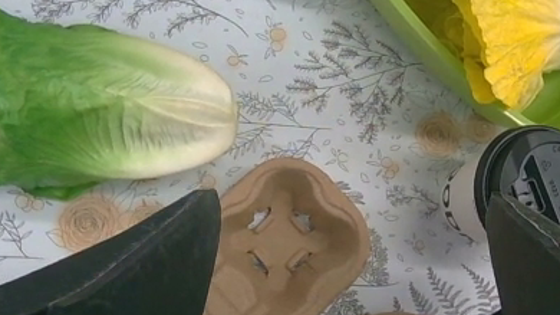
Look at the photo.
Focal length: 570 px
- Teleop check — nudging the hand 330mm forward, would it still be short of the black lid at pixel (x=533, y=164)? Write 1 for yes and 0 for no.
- 0
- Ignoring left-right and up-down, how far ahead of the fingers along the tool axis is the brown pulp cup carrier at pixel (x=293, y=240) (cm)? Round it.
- 13cm ahead.
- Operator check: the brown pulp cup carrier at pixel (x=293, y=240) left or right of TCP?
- Going by the photo, left.
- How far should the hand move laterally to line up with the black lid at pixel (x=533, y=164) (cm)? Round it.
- Close to 11cm right.
